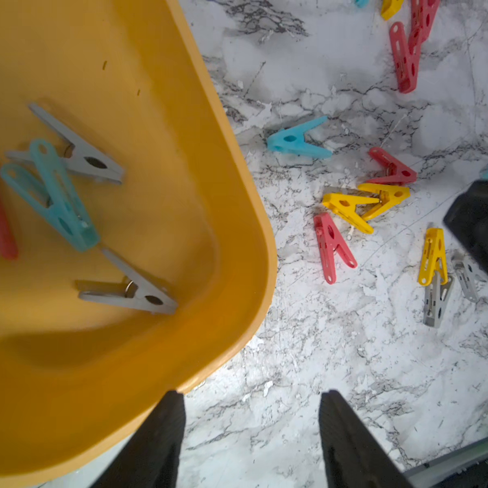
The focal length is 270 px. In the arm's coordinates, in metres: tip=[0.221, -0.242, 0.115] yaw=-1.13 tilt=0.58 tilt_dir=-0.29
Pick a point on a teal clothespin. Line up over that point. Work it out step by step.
Teal clothespin: at (53, 199)
Where the gripper would land: (210, 353)
Offset right in the image ≈ -0.071 m
Offset up in the image ≈ 0.072 m
Image right, in the arm's axes = (cos(yaw), sin(yaw)) = (cos(-1.13), sin(-1.13)) = (0.427, -0.904)
Image up, in the arm's axes = (-sin(yaw), cos(yaw)) = (0.904, 0.427)
Move = offset right × image right + offset up × image up = -0.071 × (0.427, -0.904) + 0.072 × (0.904, 0.427) = (0.035, 0.095) m
New position = tip + move = (0.221, -0.242) + (0.035, 0.095) = (0.256, -0.147) m
Distance to move = √(0.035² + 0.095²) = 0.101 m
Lined up before the move (within 0.02 m)? 0.101 ≥ 0.02, so no
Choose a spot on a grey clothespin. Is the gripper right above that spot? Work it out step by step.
Grey clothespin: at (88, 161)
Where the gripper would land: (210, 353)
Offset right in the image ≈ -0.055 m
Offset up in the image ≈ 0.094 m
Image right, in the arm's axes = (cos(yaw), sin(yaw)) = (cos(-1.13), sin(-1.13)) = (0.427, -0.904)
Image up, in the arm's axes = (-sin(yaw), cos(yaw)) = (0.904, 0.427)
Move = offset right × image right + offset up × image up = -0.055 × (0.427, -0.904) + 0.094 × (0.904, 0.427) = (0.061, 0.090) m
New position = tip + move = (0.221, -0.242) + (0.061, 0.090) = (0.282, -0.152) m
Distance to move = √(0.061² + 0.090²) = 0.109 m
Lined up (within 0.02 m)? 0.109 ≥ 0.02, so no
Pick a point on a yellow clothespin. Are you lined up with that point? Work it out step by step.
Yellow clothespin: at (432, 260)
Where the gripper would land: (210, 353)
Offset right in the image ≈ 0.234 m
Offset up in the image ≈ 0.031 m
Image right, in the arm's axes = (cos(yaw), sin(yaw)) = (cos(-1.13), sin(-1.13)) = (0.427, -0.904)
Image up, in the arm's axes = (-sin(yaw), cos(yaw)) = (0.904, 0.427)
Move = offset right × image right + offset up × image up = 0.234 × (0.427, -0.904) + 0.031 × (0.904, 0.427) = (0.128, -0.198) m
New position = tip + move = (0.221, -0.242) + (0.128, -0.198) = (0.349, -0.440) m
Distance to move = √(0.128² + (-0.198)²) = 0.236 m
Lined up (within 0.02 m)? 0.236 ≥ 0.02, so no
